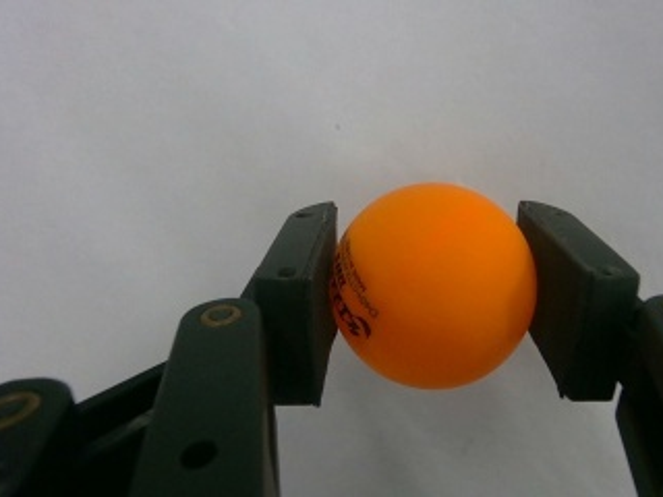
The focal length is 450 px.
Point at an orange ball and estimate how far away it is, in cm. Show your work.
Pixel: (434, 274)
Edges: (433, 185), (433, 388)
Size in the image = 388 − 185 = 203 px
Real size ≈ 4.1 cm
Distance = focal length × real size ÷ size in the image = 450 × 4.1 ÷ 203 = 9.1 cm
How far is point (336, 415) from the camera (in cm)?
13.8
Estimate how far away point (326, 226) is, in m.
0.10
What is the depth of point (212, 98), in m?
0.14
